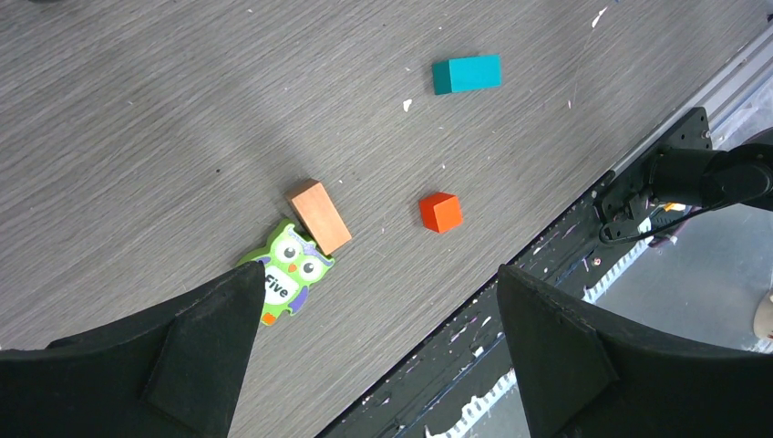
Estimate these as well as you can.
With x counting up from the image's left edge, would assigning the teal block at (x=465, y=73)'s x to the green owl by mistake give an x that is too large or too small? too large
If this photo were flipped left-to-right, would the orange brick at (x=438, y=205) be to the left or right of the green owl? left
If this picture were rotated 90 degrees clockwise, which of the green owl or the teal block at (x=465, y=73) would be further left? the green owl
